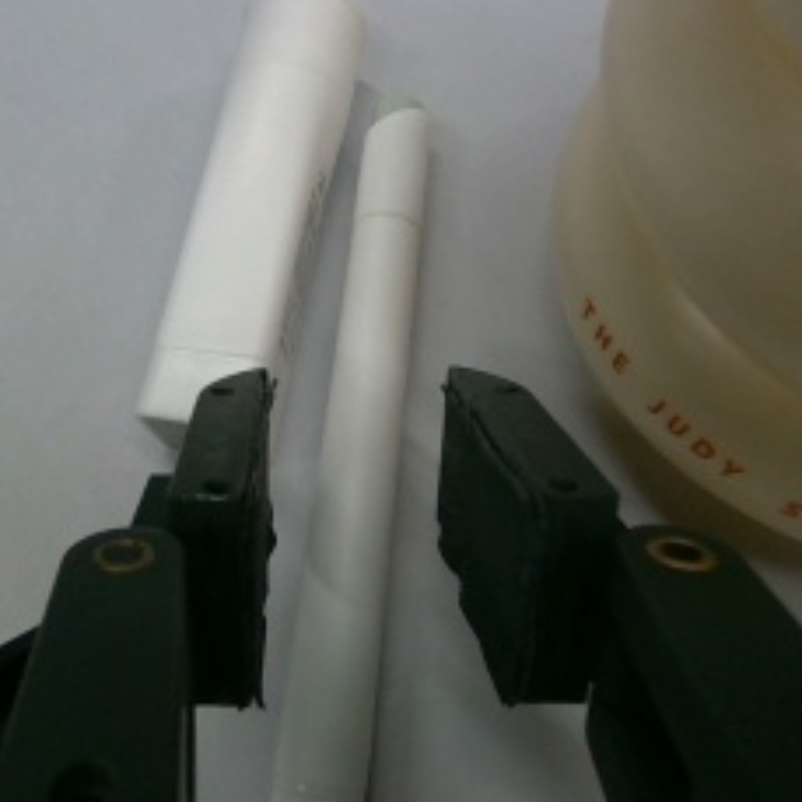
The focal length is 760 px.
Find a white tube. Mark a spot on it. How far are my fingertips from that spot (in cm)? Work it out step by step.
Where the fingertips would meet: at (352, 439), depth: about 11.2 cm
White tube: at (323, 761), depth: about 10.1 cm
Forward = object depth - fingertip depth = 10.1 - 11.2 = -1.1 cm
Right of the fingertips: about -0.5 cm
Down from the fingertips: about 4.2 cm
Straight-line distance = sqrt(forward^2 + right^2 + down^2) = sqrt((-1.1)^2 + (-0.5)^2 + 4.2^2) = 4.4 cm
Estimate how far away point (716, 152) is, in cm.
7.5
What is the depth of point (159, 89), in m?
0.17
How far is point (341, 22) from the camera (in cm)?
14.0
